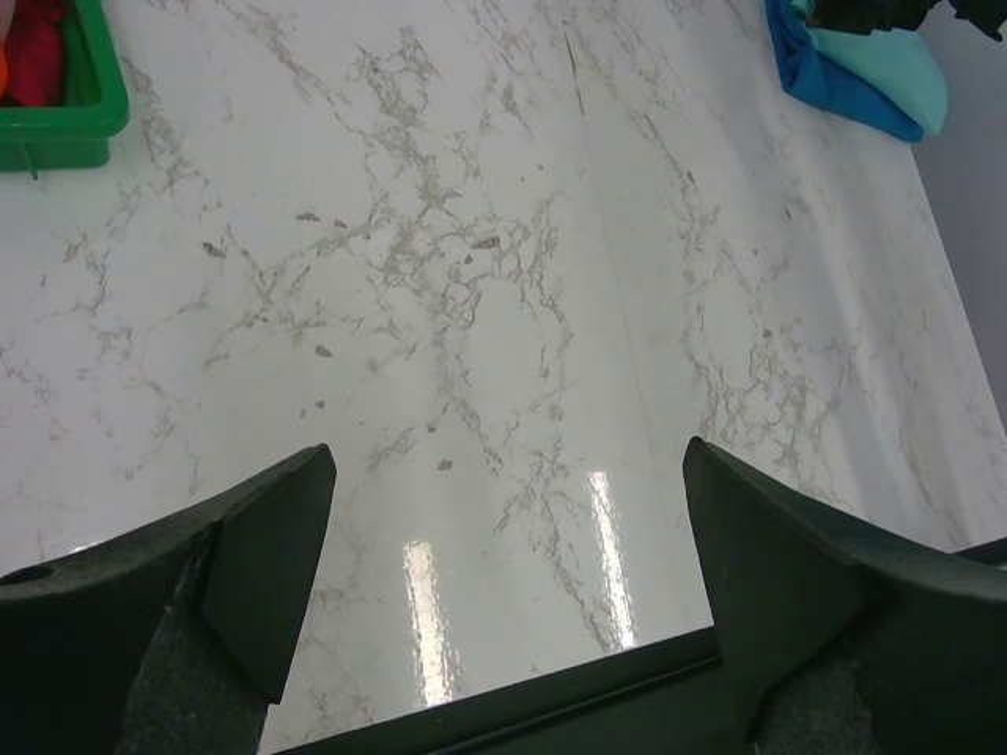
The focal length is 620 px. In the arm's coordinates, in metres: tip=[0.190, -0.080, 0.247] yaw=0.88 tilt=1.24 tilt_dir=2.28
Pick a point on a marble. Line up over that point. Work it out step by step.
Marble: at (488, 247)
Where the gripper would land: (331, 533)
Offset right in the picture ≈ 0.095 m
Offset up in the picture ≈ 0.208 m
Picture right, in the arm's axes = (cos(yaw), sin(yaw)) = (cos(0.88), sin(0.88)) = (0.637, 0.771)
Picture up, in the arm's axes = (-sin(yaw), cos(yaw)) = (-0.771, 0.637)
Move = offset right × picture right + offset up × picture up = 0.095 × (0.637, 0.771) + 0.208 × (-0.771, 0.637) = (-0.100, 0.206) m
Target = tip + move = (0.190, -0.080) + (-0.100, 0.206) = (0.090, 0.126) m
Length of the move = √((-0.100)² + 0.206²) = 0.229 m
Lined up before moving (within 0.02 m)? 0.229 ≥ 0.02, so no
